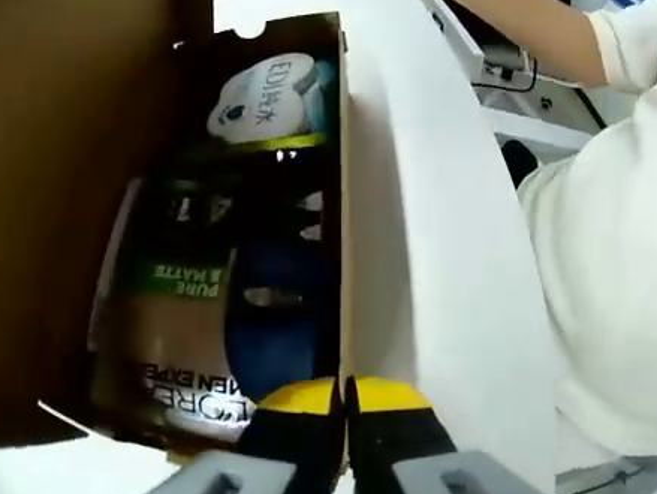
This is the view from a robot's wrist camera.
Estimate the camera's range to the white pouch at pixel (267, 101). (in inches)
7.5 in.

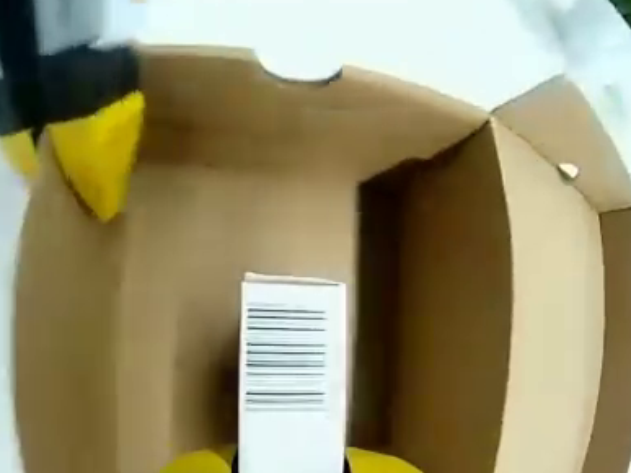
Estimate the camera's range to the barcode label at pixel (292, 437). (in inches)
2.9 in.

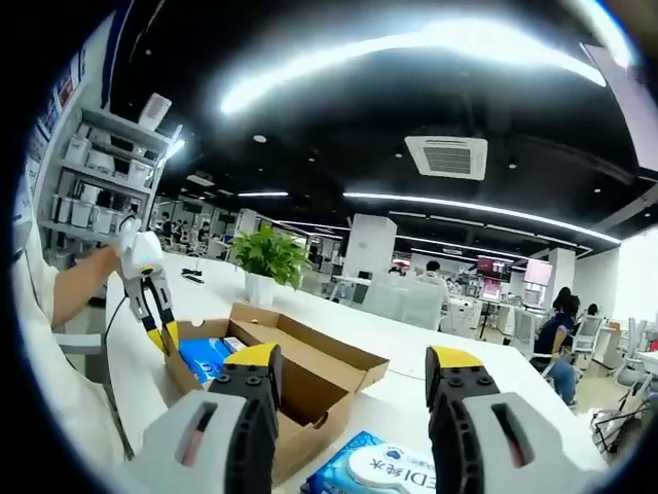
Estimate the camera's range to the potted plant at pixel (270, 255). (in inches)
32.8 in.

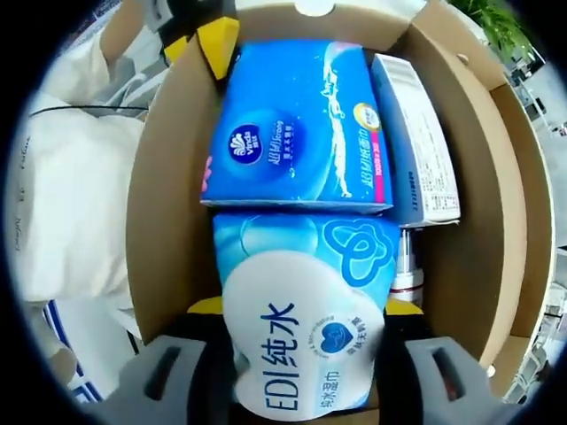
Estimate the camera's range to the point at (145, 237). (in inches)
2.2 in.

